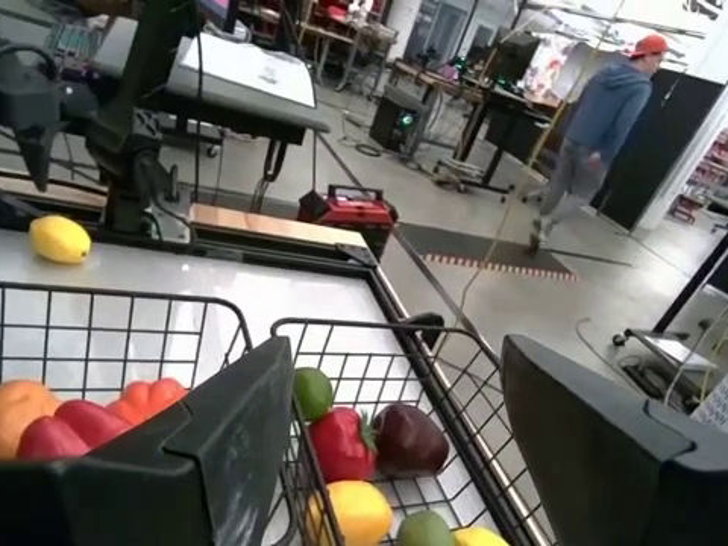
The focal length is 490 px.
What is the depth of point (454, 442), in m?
0.552
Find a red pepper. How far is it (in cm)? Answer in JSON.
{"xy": [340, 433], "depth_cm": 42.8}
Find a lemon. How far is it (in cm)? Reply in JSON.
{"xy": [58, 235], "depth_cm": 57.9}
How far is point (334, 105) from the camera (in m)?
6.038
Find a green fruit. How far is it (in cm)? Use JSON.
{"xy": [313, 385], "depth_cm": 44.8}
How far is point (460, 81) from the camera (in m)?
5.263
